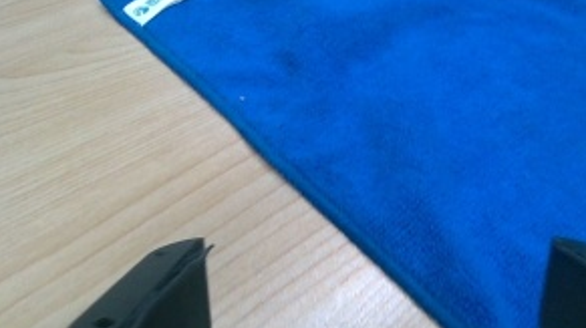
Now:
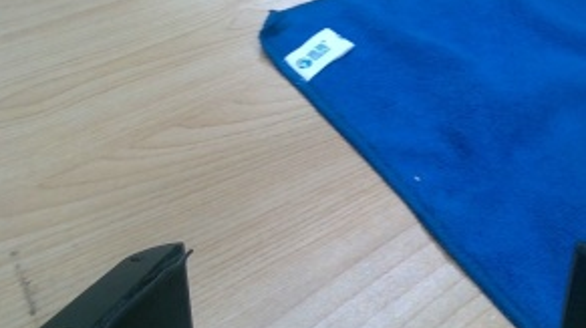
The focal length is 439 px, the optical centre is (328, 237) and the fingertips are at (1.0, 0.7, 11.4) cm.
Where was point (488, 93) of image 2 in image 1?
[321, 13]
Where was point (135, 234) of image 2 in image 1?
out of view
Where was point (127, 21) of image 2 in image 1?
out of view
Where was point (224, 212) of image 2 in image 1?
[36, 148]
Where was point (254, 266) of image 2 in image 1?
[59, 193]
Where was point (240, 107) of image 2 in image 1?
[72, 55]
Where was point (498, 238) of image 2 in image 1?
[322, 143]
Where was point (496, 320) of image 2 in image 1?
[312, 219]
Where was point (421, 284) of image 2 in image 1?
[235, 195]
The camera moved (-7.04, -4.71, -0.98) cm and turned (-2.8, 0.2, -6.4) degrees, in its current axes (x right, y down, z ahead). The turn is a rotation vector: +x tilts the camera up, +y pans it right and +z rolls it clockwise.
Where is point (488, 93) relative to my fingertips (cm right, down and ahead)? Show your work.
In image 1: (321, 13)
Lens distortion: small
With the camera's turn undone = (321, 13) rotated by (2.8, -0.2, 6.4) degrees = (346, -14)
Shift in x = 346 - 488 = -142 px
Pixels from centre = 346 - 328 = 18 px
Depth = (focal length · move right - pixels from centre · move ahead) / shift = (439 · (-7.04) - 18 · (-0.98)) / (-142) = (-3090.56 - (-17.64)) / (-142) = -3072.92 / (-142) = 21.6 cm
Right of the camera = (x - centre x) · depth / focal length = (488 - 328) · 21.6 / 439 = 7.9 cm
Down from the camera = (y - centre y) · depth / focal length = (93 - 237) · 21.6 / 439 = -7.1 cm
From the fingertips = (right, down, depth) - fingertips = (7.9, -7.1, 21.6) - (1.0, 0.7, 11.4) = (6.9, -7.8, 10.2) cm
Between the fingers? no
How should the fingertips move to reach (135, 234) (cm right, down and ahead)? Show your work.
In image 1: out of view, so can't triangulate
Depth ≈ 17.5 cm
Right of the camera = (x - centre x) · depth / focal length = (135 - 328) · 17.5 / 439 = -7.7 cm
Down from the camera = (y - centre y) · depth / focal length = (234 - 237) · 17.5 / 439 = -0.1 cm
From the fingertips = (right, down, depth) - fingertips = (-7.7, -0.1, 17.5) - (1.0, 0.7, 11.4) = (-8.7, -0.8, 6.1) cm
Between the fingers? no
